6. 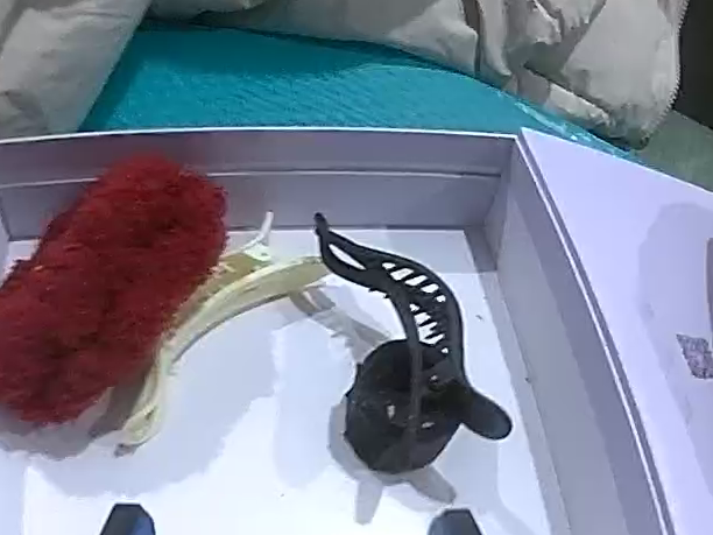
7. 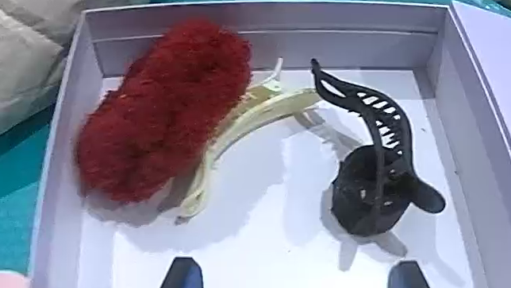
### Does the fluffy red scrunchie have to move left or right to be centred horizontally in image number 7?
right

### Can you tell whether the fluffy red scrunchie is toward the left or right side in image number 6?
left

